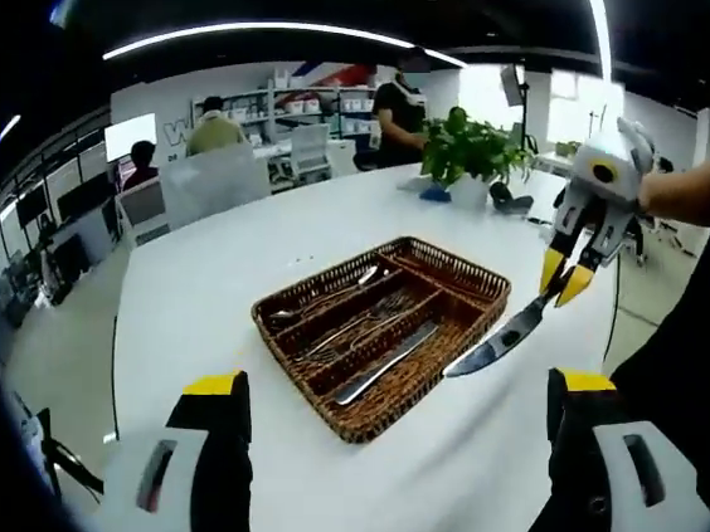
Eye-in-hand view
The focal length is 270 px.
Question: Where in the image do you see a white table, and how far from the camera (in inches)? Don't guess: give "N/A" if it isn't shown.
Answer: (213, 291), 20.0 inches

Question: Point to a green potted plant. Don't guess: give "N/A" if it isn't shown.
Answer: (468, 152)

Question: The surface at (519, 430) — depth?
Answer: 8.7 inches

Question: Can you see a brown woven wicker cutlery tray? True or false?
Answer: true

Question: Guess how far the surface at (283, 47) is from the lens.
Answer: 148.6 inches

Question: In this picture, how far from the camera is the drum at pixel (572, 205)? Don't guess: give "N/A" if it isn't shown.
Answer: N/A

